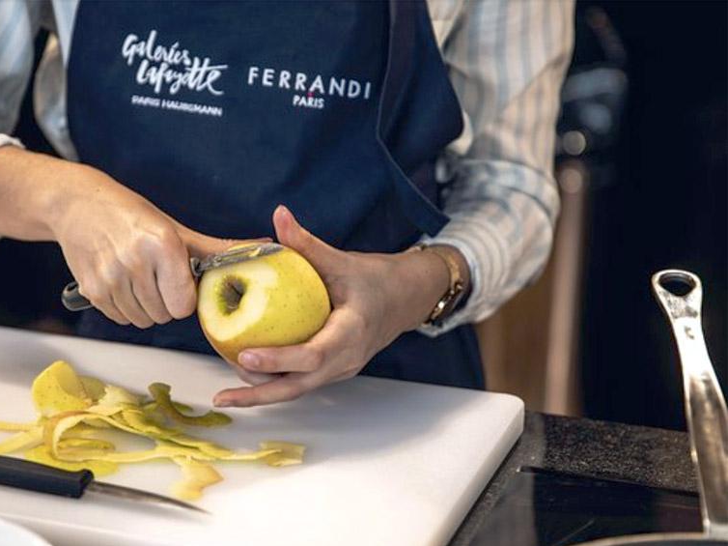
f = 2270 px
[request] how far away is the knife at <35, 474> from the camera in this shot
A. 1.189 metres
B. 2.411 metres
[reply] A
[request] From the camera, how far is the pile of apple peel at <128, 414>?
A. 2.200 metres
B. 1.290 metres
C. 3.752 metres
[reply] B
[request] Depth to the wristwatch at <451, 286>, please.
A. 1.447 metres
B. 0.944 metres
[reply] A
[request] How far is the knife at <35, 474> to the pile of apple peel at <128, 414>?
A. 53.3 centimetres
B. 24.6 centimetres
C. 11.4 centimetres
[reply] C
